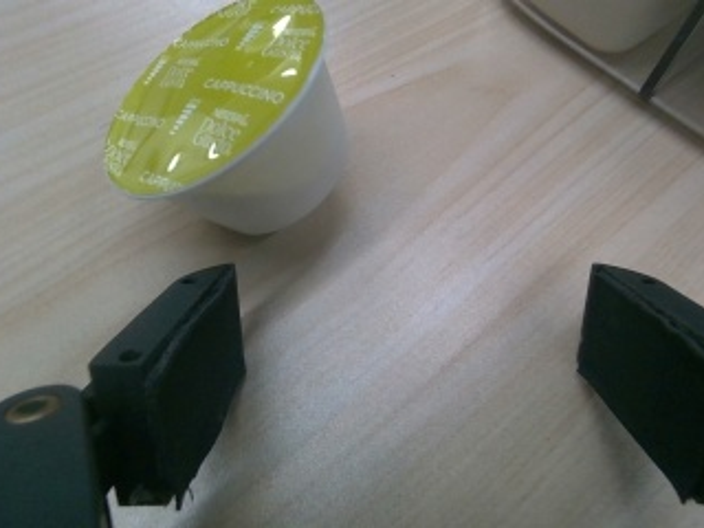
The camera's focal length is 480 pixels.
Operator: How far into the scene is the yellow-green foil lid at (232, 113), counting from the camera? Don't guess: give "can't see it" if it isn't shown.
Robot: 9.0 centimeters
